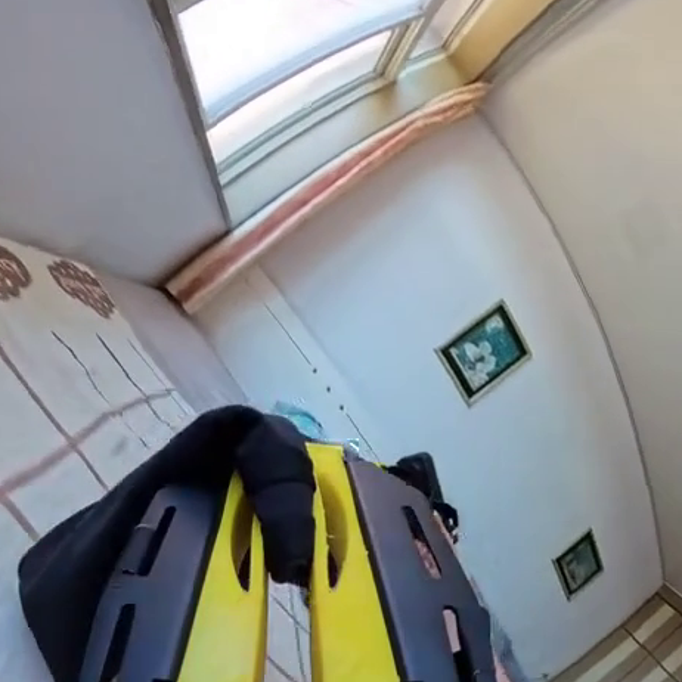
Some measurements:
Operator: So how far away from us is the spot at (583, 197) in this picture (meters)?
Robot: Approximately 3.167 m
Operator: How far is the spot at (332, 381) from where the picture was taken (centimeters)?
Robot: Approximately 316.8 cm
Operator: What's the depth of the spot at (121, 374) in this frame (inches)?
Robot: Approximately 38.7 in
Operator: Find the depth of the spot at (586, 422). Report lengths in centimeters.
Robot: Approximately 372.7 cm
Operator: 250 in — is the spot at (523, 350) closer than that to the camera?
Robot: Yes
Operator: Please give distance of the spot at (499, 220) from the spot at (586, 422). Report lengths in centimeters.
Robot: Approximately 205.7 cm
